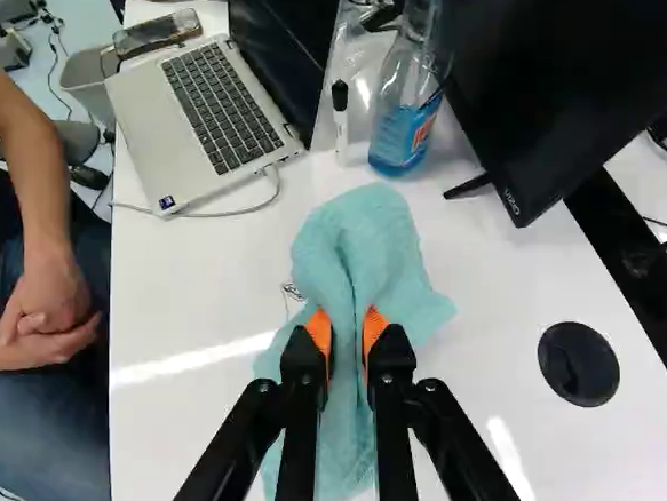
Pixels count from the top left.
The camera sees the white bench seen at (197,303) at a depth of 327 mm.
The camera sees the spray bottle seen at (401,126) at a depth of 315 mm.
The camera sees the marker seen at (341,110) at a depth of 323 mm.
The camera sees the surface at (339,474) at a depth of 156 mm.
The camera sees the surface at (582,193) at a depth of 378 mm.
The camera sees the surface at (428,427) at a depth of 110 mm.
